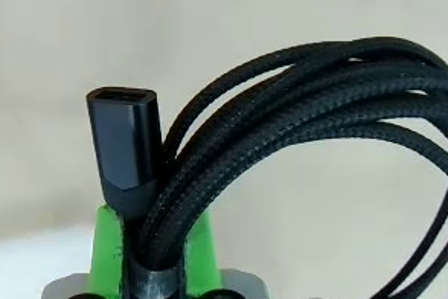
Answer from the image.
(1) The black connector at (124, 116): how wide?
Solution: 16 millimetres
